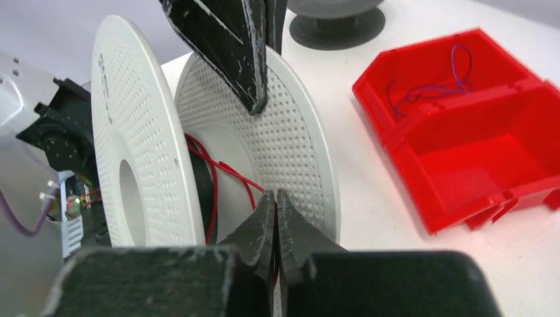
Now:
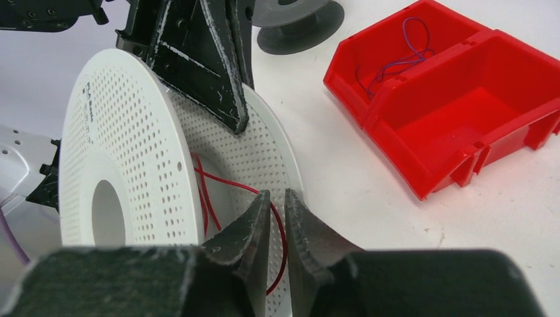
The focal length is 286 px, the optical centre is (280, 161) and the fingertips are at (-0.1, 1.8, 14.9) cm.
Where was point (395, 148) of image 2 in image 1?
[416, 175]
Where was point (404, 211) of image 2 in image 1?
[408, 241]
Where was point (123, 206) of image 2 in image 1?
[139, 191]
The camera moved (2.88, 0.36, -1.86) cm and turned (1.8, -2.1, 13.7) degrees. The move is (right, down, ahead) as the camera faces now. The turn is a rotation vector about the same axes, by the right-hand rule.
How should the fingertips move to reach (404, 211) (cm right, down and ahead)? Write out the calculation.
Match in image 1: (408, 241)
Lens distortion: small
Without the rotation = (408, 241) rotated by (-1.8, 2.1, -13.7) degrees = (439, 217)
Shift in x = 439 − 404 = 35 px
Pixels from centre = 439 − 280 = 159 px
Depth = (focal length × move right − pixels from centre × move ahead) / shift = (286 × 2.88 − 159 × (-1.86)) / 35 = (823.68 − (-295.74)) / 35 = 1119.42 / 35 = 32.0 cm
Right of the camera ≈ 14.0 cm
Down from the camera ≈ 5.7 cm
From the fingertips = (right, down, depth) − fingertips = (14.0, 5.7, 32.0) − (-0.1, 1.8, 14.9) = (14.1, 3.9, 17.1) cm
Would the fingertips close on that exact spot? no
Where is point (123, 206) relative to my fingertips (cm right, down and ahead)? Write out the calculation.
Match in image 1: (139, 191)
Lens distortion: small
Without the rotation = (139, 191) rotated by (-1.8, 2.1, -13.7) degrees = (163, 230)
Shift in x = 163 − 123 = 40 px
Pixels from centre = 163 − 280 = -117 px
Depth = (focal length × move right − pixels from centre × move ahead) / shift = (286 × 2.88 − (-117) × (-1.86)) / 40 = (823.68 − 217.62) / 40 = 606.06 / 40 = 15.2 cm
Right of the camera = (x − centre x) × depth / focal length = (123 − 280) × 15.2 / 286 = -8.3 cm
Down from the camera = (y − centre y) × depth / focal length = (206 − 161) × 15.2 / 286 = 2.4 cm
From the fingertips = (right, down, depth) − fingertips = (-8.3, 2.4, 15.2) − (-0.1, 1.8, 14.9) = (-8.2, 0.6, 0.3) cm
Would the fingertips close on that exact spot? no
